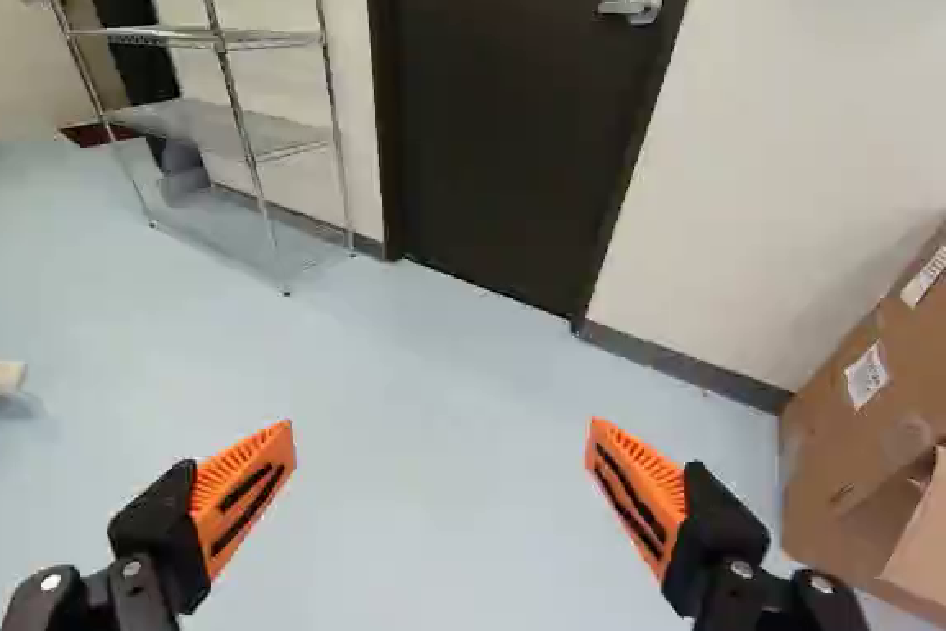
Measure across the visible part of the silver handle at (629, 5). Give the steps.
True size ≈ 14.2 cm
Edges: (599, 5), (661, 5)
Size in the image = 661 − 599 = 62 px
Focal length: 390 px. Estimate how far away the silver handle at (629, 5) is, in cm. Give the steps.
Depth = focal length × true size / size in the image = 390 × 14.2 / 62 = 89.3 cm
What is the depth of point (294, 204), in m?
1.97
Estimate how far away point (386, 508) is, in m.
0.93
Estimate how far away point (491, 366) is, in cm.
129.5
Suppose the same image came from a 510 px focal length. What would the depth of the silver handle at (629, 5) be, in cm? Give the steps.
Depth = focal length × true size / size in the image = 510 × 14.2 / 62 = 116.8 cm
